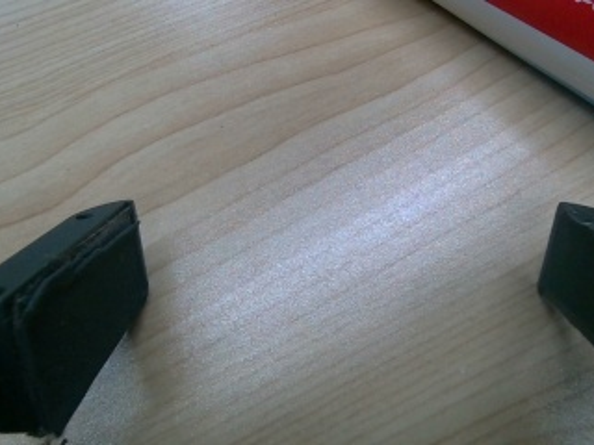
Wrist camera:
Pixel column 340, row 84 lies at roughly 12.1 cm from the camera.
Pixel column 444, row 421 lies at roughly 8.6 cm from the camera.
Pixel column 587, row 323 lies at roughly 6.9 cm from the camera.
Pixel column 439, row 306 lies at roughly 9.6 cm from the camera.
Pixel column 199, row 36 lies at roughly 13.0 cm from the camera.
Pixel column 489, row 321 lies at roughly 9.4 cm from the camera.
